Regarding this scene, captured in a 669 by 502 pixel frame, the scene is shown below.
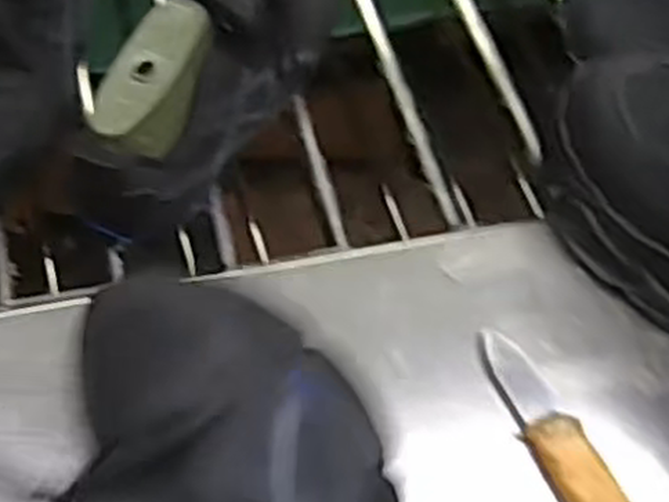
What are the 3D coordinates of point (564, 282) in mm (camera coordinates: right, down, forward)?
(122, 18, 591)

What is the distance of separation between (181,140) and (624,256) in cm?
24.9

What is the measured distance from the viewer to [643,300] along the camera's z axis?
1.898 feet

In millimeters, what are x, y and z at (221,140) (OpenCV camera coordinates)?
(-70, -67, 574)

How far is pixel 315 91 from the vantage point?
1.079m

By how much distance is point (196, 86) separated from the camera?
551mm

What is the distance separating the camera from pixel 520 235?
23.64 inches

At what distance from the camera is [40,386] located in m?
0.495

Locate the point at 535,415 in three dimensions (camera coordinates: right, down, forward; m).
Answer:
(0.096, 0.084, 0.530)

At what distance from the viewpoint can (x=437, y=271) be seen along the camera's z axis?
57.7 cm

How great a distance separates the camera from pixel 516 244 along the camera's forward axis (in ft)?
1.958

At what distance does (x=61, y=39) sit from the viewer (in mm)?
594

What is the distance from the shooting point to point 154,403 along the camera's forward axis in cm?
37.1
